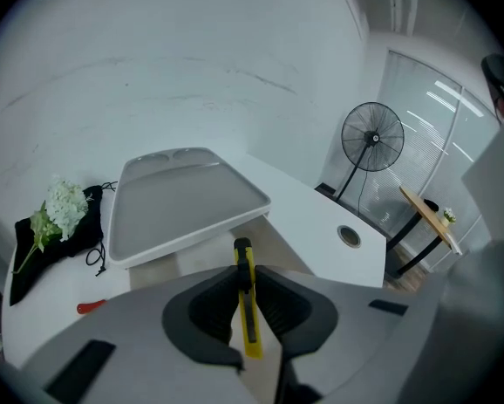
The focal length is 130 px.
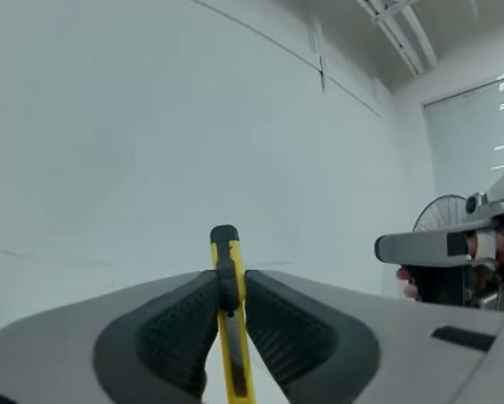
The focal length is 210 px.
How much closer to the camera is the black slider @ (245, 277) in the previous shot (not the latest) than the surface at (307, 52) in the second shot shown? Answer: 1.040 m
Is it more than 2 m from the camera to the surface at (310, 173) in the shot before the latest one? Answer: no
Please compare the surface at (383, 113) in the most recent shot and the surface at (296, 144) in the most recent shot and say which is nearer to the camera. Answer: the surface at (296, 144) in the most recent shot
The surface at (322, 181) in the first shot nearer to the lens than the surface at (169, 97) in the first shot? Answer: no
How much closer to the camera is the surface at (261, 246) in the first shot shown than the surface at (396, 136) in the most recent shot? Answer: 1.696 m
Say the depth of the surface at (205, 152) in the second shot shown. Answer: 0.718 m
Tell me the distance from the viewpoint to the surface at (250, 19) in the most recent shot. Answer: 0.879 m
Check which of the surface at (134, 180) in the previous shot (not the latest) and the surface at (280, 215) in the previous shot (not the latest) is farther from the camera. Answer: the surface at (280, 215) in the previous shot (not the latest)
